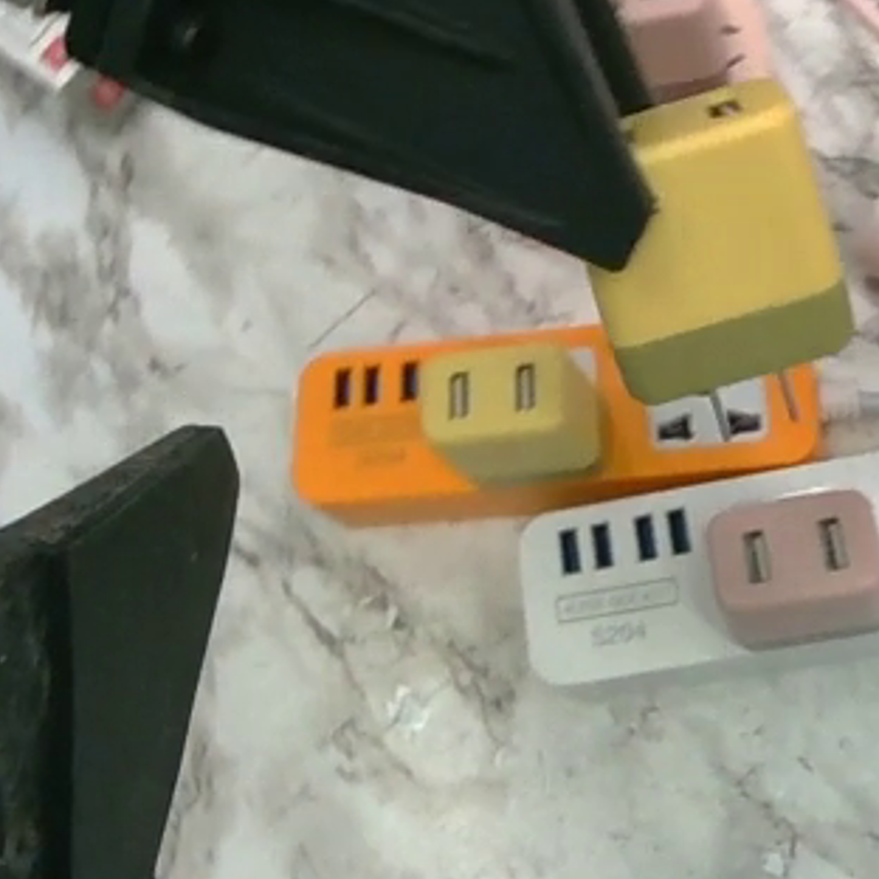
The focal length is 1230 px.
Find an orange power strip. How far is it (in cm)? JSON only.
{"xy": [370, 474], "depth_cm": 36.2}
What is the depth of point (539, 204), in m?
0.185
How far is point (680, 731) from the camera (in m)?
0.345
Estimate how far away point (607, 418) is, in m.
0.355
